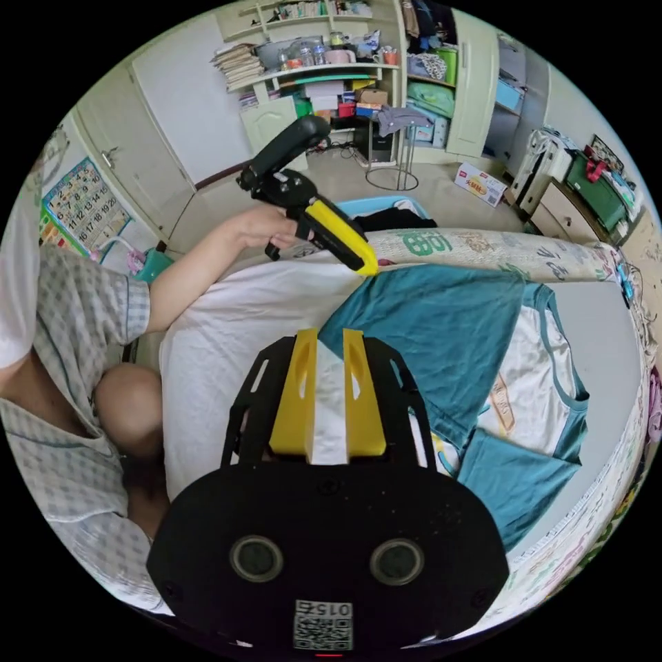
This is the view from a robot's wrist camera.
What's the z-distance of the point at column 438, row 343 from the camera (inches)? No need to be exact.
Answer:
13 in
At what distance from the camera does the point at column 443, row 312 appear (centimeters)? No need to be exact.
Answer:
34 cm
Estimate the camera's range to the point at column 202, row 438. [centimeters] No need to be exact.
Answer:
26 cm
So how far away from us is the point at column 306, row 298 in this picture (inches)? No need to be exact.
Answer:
15 in
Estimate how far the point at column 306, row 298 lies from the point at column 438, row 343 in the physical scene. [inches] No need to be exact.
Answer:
10 in
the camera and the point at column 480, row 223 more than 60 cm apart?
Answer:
yep
